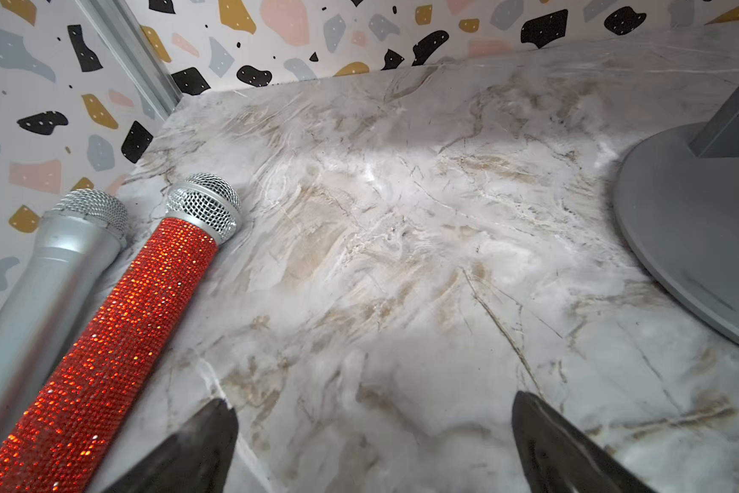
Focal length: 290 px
### Work out how far the gripper fingertips are from the red glitter microphone at [49, 456]. Answer in inches. No need to be exact.
6

